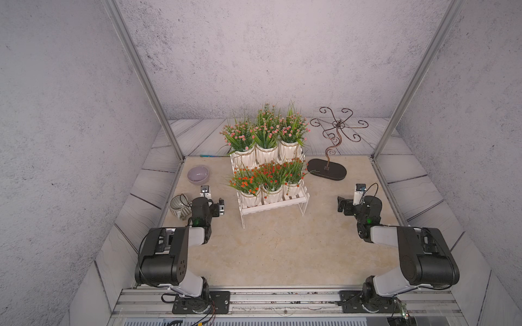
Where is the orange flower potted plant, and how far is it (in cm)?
(247, 181), 75.8 cm
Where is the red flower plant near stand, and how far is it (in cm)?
(271, 176), 76.6 cm
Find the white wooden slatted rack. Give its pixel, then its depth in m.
(300, 200), 0.880 m
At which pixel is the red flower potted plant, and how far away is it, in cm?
(292, 184), 83.2 cm
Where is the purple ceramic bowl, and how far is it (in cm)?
(198, 175), 111.6 cm
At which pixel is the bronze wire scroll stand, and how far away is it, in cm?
(321, 168), 114.1 cm
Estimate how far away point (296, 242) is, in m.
0.900
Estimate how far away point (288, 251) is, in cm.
87.1
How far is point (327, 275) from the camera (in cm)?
81.2
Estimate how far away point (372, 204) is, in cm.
71.8
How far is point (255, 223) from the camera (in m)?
0.959
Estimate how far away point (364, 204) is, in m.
0.749
